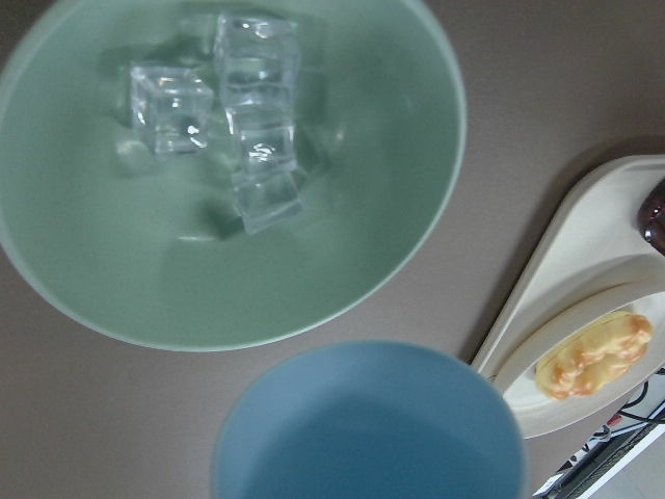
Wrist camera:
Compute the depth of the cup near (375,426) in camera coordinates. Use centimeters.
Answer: 16.4 centimeters
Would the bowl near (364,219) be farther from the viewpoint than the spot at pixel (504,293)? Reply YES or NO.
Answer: NO
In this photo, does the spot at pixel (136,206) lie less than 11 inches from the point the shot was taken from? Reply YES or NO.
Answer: YES
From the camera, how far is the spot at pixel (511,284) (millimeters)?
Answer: 318 millimeters
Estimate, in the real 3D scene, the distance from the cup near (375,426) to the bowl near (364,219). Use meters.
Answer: 0.096 meters
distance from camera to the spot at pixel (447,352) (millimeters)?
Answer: 351 millimeters
